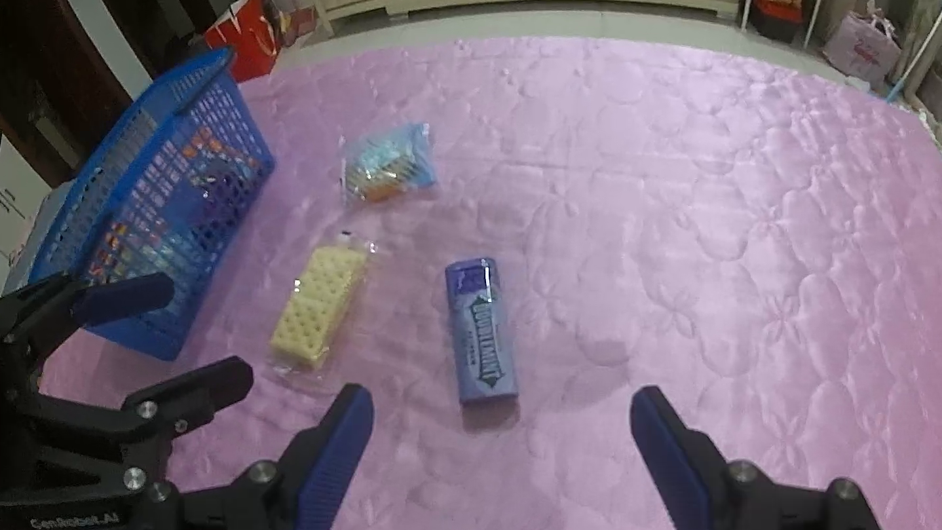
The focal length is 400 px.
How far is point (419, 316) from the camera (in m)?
0.234
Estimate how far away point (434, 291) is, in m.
0.241
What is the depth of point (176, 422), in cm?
8.8
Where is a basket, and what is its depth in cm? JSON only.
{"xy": [166, 192], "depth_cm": 20.7}
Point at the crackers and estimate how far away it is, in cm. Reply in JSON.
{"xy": [320, 306], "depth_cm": 23.0}
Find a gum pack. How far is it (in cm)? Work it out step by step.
Location: (483, 339)
Edges: (451, 336), (505, 327)
Apparent size = √((505 - 451)² + (336 - 327)²) = 55 px
Physical size ≈ 2.9 cm
Depth = focal length · physical size / apparent size = 400 · 2.9 / 55 = 21.1 cm
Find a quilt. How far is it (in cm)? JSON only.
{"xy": [729, 205], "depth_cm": 24.0}
